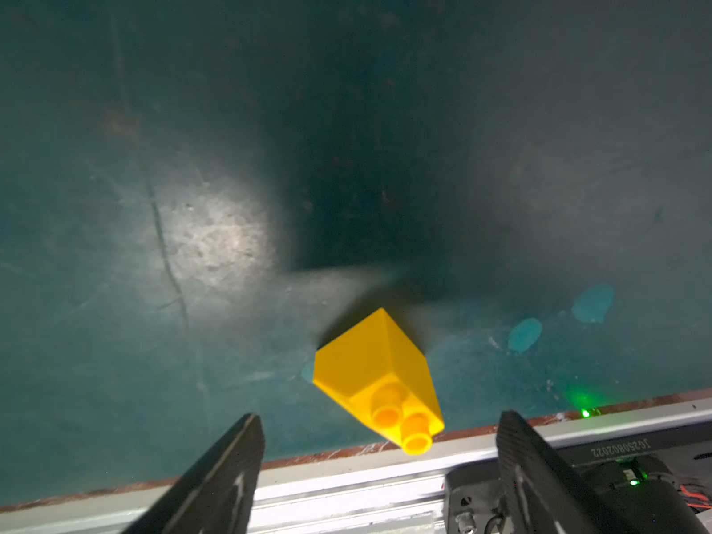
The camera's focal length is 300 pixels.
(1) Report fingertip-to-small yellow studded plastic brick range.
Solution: about 0.8 inches
